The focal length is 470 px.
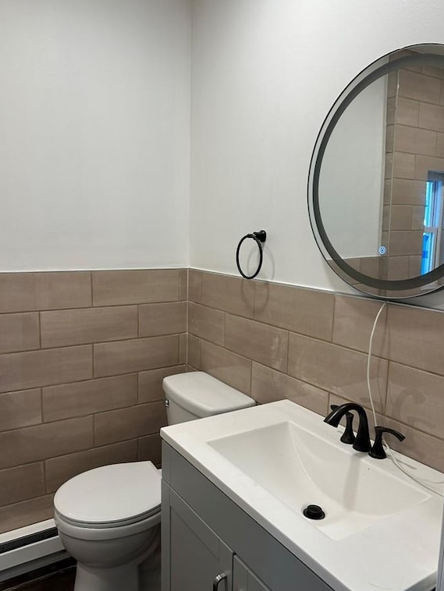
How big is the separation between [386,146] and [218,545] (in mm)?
1154

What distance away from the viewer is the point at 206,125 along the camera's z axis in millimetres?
2136

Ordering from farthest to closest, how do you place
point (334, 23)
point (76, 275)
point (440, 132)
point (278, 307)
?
1. point (76, 275)
2. point (278, 307)
3. point (334, 23)
4. point (440, 132)

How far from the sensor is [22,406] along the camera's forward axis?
198 centimetres

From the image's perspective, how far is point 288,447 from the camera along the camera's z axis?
1.47 meters

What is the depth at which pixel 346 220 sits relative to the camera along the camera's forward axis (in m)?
1.43

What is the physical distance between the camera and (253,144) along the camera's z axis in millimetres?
1838

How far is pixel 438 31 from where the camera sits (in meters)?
1.16

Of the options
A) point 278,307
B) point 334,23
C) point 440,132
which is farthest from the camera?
point 278,307

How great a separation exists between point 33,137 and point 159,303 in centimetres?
88

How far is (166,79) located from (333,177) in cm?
112

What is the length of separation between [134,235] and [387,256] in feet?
4.05

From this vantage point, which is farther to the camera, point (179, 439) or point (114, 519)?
point (114, 519)

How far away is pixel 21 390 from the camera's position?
6.47 feet

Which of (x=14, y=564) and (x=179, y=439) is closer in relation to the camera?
(x=179, y=439)

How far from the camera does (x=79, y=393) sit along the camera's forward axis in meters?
2.10

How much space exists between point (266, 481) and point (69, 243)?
49.8 inches

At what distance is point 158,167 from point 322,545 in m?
1.75

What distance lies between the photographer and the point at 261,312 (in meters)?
1.82

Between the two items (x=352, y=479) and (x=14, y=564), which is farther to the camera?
(x=14, y=564)

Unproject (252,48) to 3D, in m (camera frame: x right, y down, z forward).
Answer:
(0.12, -0.95, 1.82)

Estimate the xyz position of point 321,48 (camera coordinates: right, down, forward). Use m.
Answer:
(0.32, -0.78, 1.50)

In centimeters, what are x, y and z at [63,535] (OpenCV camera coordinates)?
(-57, 86, 169)
